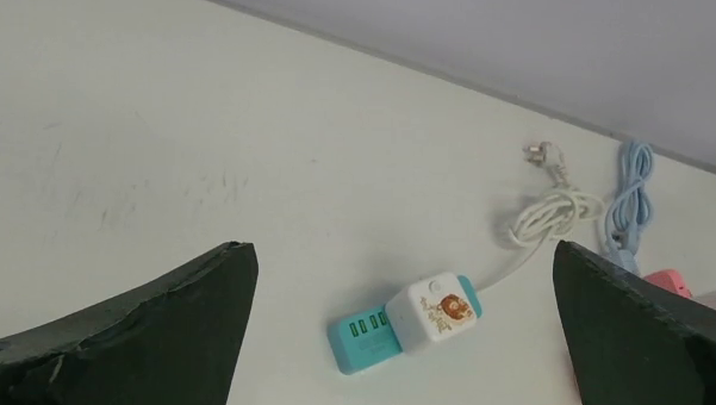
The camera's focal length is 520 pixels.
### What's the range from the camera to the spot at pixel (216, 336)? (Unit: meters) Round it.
0.13

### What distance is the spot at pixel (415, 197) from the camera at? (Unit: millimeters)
605

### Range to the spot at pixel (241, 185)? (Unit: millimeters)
542

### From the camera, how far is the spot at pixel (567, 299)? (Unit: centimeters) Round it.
13

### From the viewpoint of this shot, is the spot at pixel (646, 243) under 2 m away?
Yes

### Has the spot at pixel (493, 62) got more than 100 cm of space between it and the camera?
No

